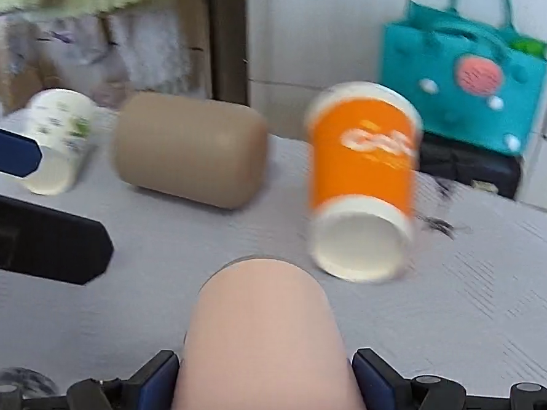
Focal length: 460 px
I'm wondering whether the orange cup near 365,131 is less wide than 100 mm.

yes

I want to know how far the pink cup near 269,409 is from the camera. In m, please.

~0.103 m

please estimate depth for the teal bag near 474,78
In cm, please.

~66.0 cm

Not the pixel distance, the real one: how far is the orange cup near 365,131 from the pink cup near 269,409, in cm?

~23.1 cm

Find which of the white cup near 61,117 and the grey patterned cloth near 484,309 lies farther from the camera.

the white cup

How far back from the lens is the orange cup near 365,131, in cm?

~29.0 cm

